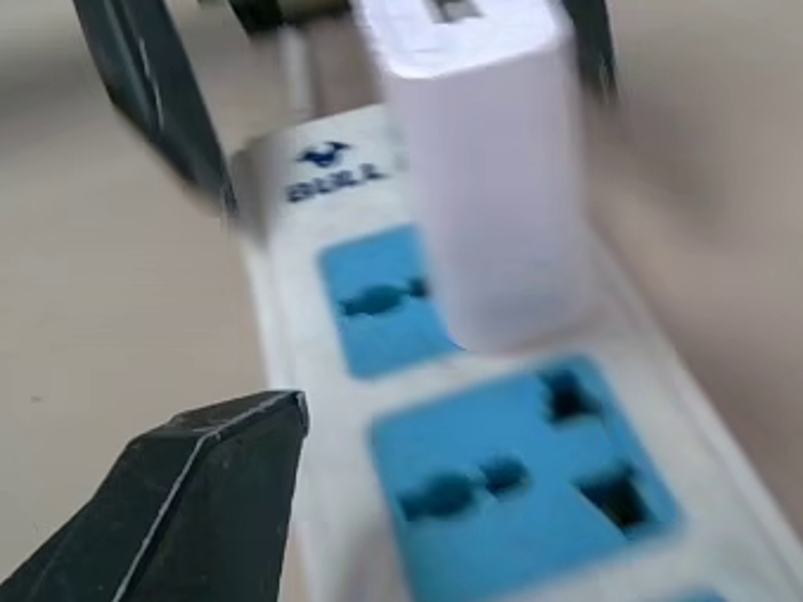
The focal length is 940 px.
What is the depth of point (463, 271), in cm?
13.7
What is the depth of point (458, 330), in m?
0.14
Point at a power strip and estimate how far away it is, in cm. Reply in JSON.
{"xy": [489, 546], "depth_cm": 12.2}
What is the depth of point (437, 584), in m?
0.12
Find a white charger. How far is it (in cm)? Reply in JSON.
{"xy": [467, 34], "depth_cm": 11.5}
